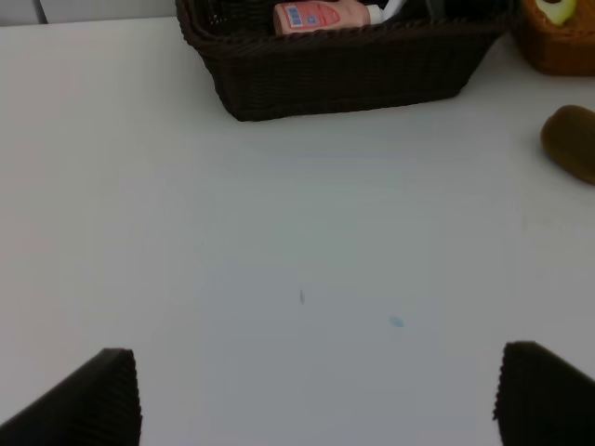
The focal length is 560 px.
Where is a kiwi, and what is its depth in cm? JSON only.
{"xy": [572, 140], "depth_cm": 49.8}
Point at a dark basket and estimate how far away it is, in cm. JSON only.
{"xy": [345, 74], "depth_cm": 50.9}
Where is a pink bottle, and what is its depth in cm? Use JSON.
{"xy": [321, 17], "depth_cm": 57.6}
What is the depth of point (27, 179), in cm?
48.7
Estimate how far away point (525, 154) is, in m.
0.53
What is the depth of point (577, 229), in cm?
47.8
